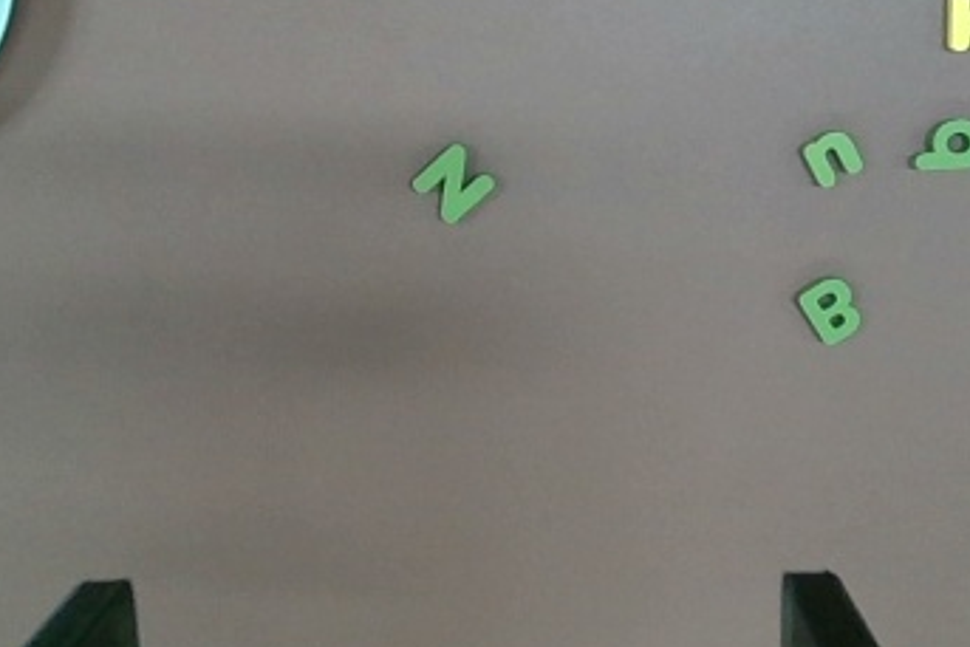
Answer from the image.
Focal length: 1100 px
Horizontally speaking, is the small green letter at (827, 303) right of the tool tip?
A) No B) Yes
B)
How far past the fingertips, in the pointing direction, is the small green letter at (827, 303)?
A) 0.384 metres B) 0.177 metres
A)
